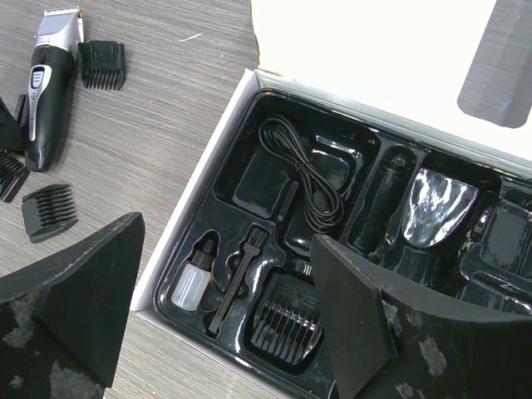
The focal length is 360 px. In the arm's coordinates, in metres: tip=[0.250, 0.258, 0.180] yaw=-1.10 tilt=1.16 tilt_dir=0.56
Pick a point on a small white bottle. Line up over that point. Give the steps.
Small white bottle: pixel (193, 282)
Spot straight below the gripper: (257, 266)
Offset right in the image ≈ -0.047 m
Offset up in the image ≈ -0.011 m
Image right, in the arm's axes = (cos(yaw), sin(yaw)) = (cos(-1.10), sin(-1.10)) = (0.454, -0.891)
Image up, in the arm's axes = (-sin(yaw), cos(yaw)) = (0.891, 0.454)
Move = offset right × image right + offset up × image up = -0.047 × (0.454, -0.891) + (-0.011) × (0.891, 0.454) = (-0.031, 0.037) m
Target = tip + move = (0.250, 0.258) + (-0.031, 0.037) = (0.219, 0.295) m
Distance to move = √((-0.031)² + 0.037²) = 0.048 m
Already lined up (within 0.02 m)? 0.048 ≥ 0.02, so no
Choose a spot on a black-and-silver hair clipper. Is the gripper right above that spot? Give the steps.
Black-and-silver hair clipper: pixel (61, 31)
Spot straight below the gripper: (257, 266)
Offset right in the image ≈ -0.199 m
Offset up in the image ≈ 0.242 m
Image right, in the arm's axes = (cos(yaw), sin(yaw)) = (cos(-1.10), sin(-1.10)) = (0.454, -0.891)
Image up, in the arm's axes = (-sin(yaw), cos(yaw)) = (0.891, 0.454)
Move = offset right × image right + offset up × image up = -0.199 × (0.454, -0.891) + 0.242 × (0.891, 0.454) = (0.125, 0.287) m
Target = tip + move = (0.250, 0.258) + (0.125, 0.287) = (0.375, 0.545) m
Distance to move = √(0.125² + 0.287²) = 0.313 m
Lined up (within 0.02 m)? 0.313 ≥ 0.02, so no
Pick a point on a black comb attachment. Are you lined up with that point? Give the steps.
Black comb attachment: pixel (48, 205)
Spot straight below the gripper: (257, 266)
Offset right in the image ≈ -0.209 m
Offset up in the image ≈ 0.065 m
Image right, in the arm's axes = (cos(yaw), sin(yaw)) = (cos(-1.10), sin(-1.10)) = (0.454, -0.891)
Image up, in the arm's axes = (-sin(yaw), cos(yaw)) = (0.891, 0.454)
Move = offset right × image right + offset up × image up = -0.209 × (0.454, -0.891) + 0.065 × (0.891, 0.454) = (-0.037, 0.216) m
Target = tip + move = (0.250, 0.258) + (-0.037, 0.216) = (0.213, 0.474) m
Distance to move = √((-0.037)² + 0.216²) = 0.219 m
Lined up (within 0.02 m)? 0.219 ≥ 0.02, so no
